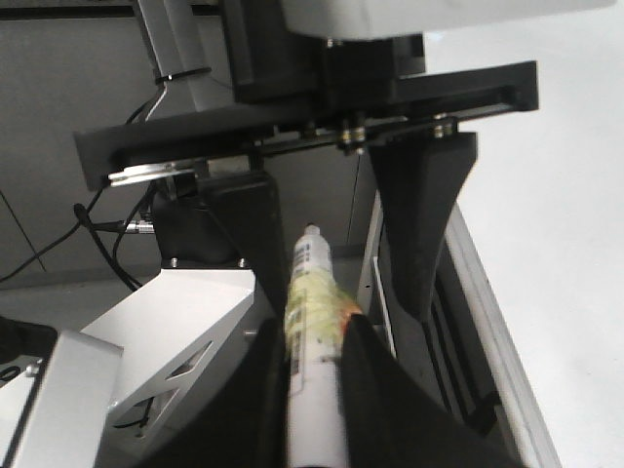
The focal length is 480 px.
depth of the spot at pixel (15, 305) 132.8 centimetres.
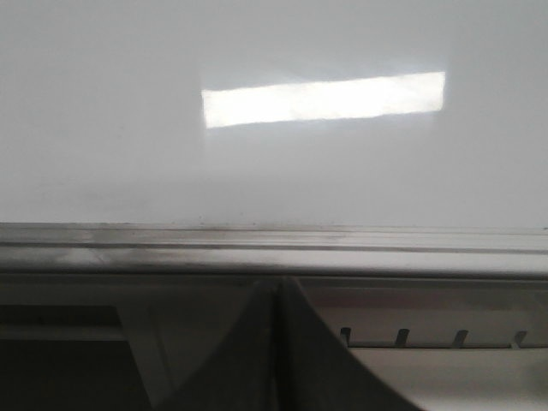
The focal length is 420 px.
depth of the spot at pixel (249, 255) 18.5 centimetres.
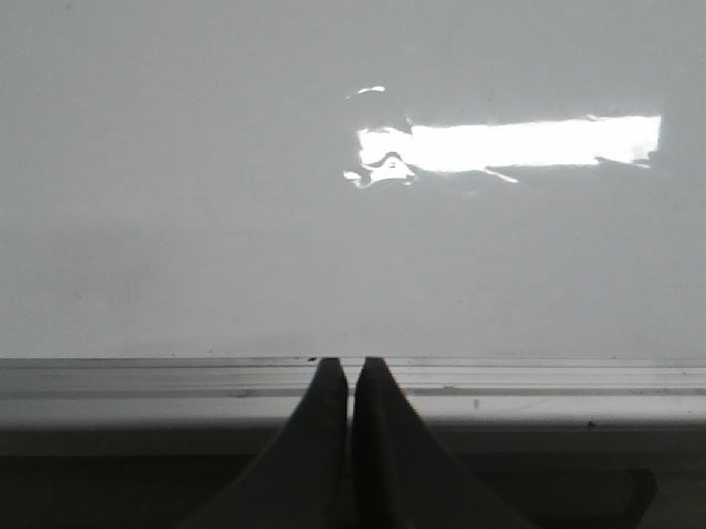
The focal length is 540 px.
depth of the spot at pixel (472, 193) 19.5 centimetres.
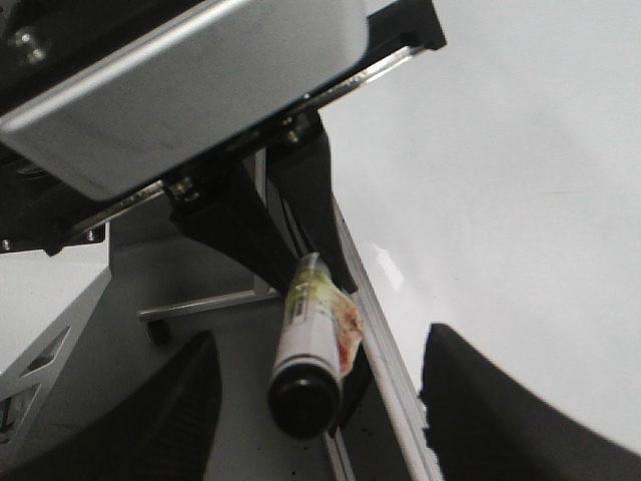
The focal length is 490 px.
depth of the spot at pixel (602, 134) 29.3 centimetres.
